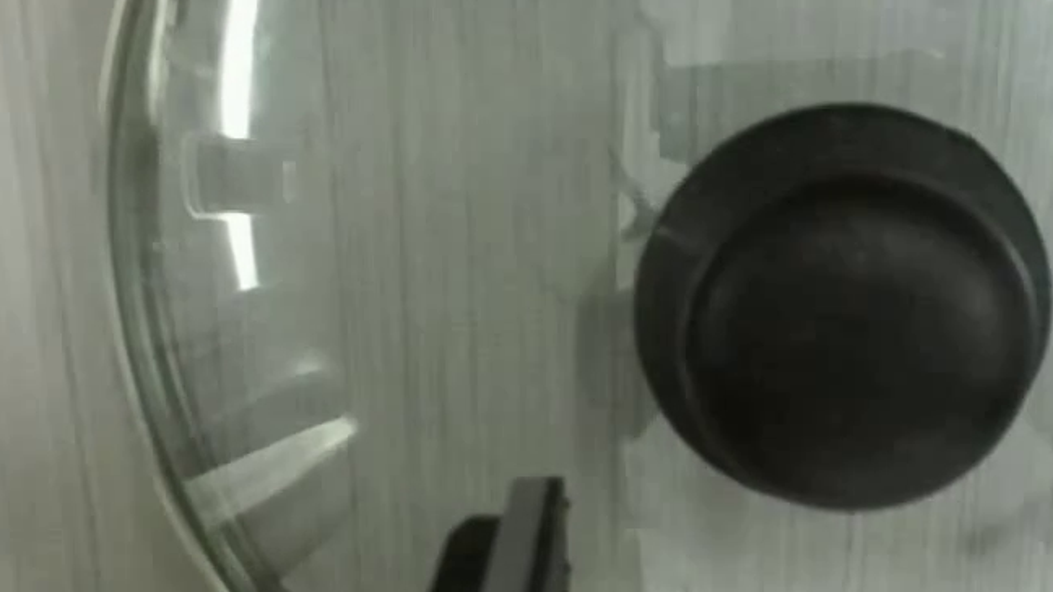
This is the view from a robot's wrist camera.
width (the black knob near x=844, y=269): 5.5 centimeters
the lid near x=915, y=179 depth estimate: 15.1 centimeters
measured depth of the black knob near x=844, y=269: 14.9 centimeters
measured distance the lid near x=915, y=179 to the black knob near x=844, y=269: 1.5 centimeters
